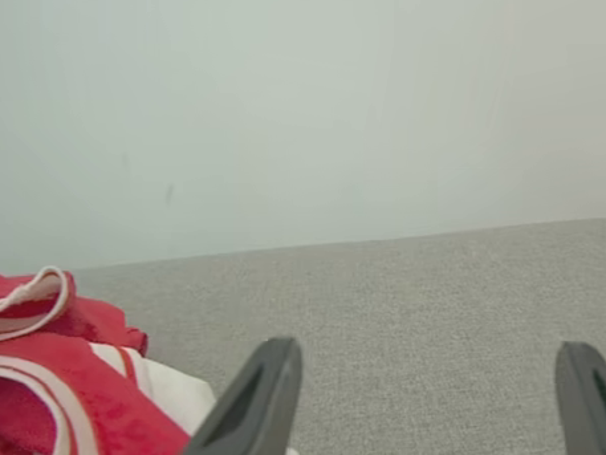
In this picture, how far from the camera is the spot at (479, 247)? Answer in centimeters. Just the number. 44.3
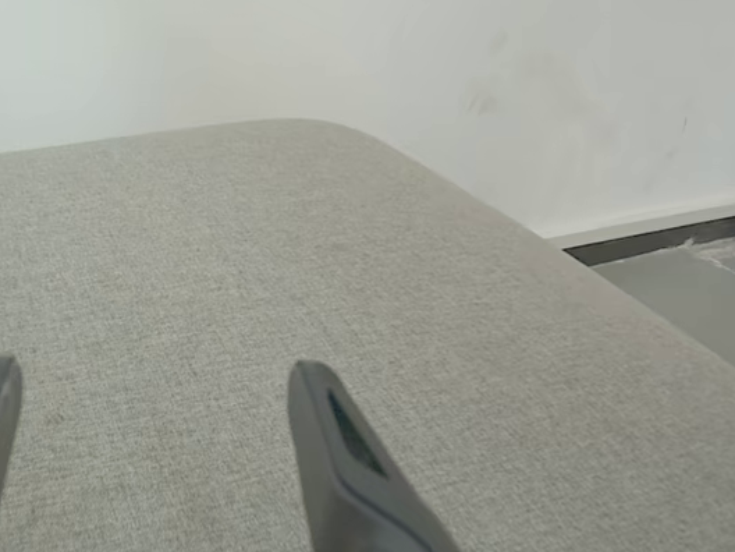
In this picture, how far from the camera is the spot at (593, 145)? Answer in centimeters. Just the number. 99.0
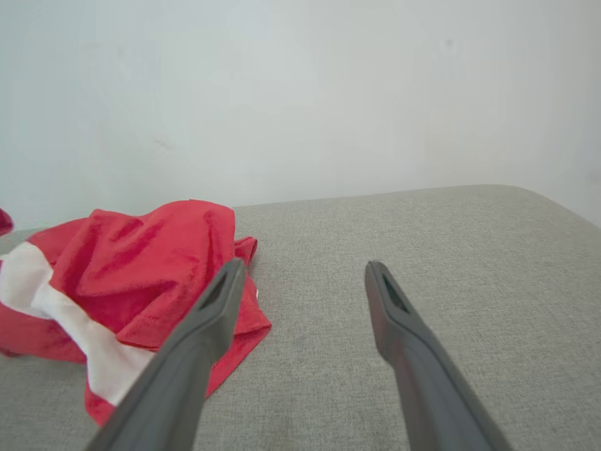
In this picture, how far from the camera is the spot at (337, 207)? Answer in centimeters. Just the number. 40.0
